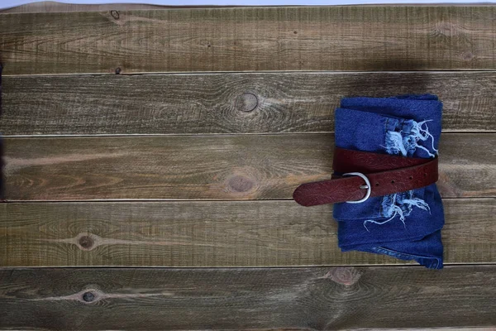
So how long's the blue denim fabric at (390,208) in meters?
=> Approximately 0.29 meters.
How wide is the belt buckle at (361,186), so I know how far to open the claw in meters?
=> I'd say 0.05 meters.
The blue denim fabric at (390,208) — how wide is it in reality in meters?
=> Roughly 0.18 meters.
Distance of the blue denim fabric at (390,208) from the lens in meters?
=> It's about 1.33 meters away.
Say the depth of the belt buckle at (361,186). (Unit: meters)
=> Estimated at 1.31 meters.
